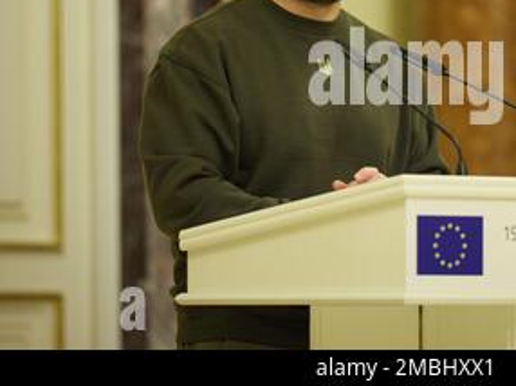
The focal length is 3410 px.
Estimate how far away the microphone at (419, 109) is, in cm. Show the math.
Edges: (346, 49), (467, 175)
Physical span across the line of sight ~ 32.5 cm
Apparent span = sqrt((467 - 346)**2 + (175 - 49)**2) = 175 px
Distance from the camera = focal length * physical span / apparent span = 3410 * 32.5 / 175 = 633.3 cm
